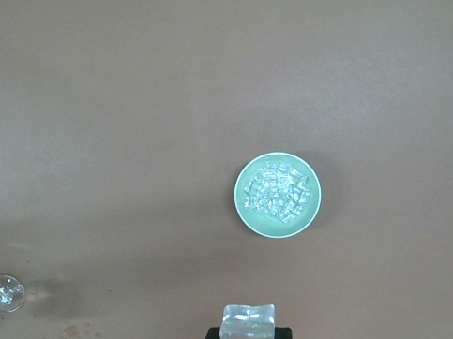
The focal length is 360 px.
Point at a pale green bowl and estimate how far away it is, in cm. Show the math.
Pixel: (259, 223)
Endpoints: (247, 164), (307, 225)
Size in the image = sqrt((307 - 247)^2 + (225 - 164)^2) = 86 px
True size ≈ 13.4 cm
Distance from the camera = focal length * true size / size in the image = 360 * 13.4 / 86 = 56.1 cm
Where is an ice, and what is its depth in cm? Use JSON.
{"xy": [247, 331], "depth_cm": 14.8}
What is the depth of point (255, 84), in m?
0.579
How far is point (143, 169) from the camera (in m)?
0.608
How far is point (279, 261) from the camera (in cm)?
63.6
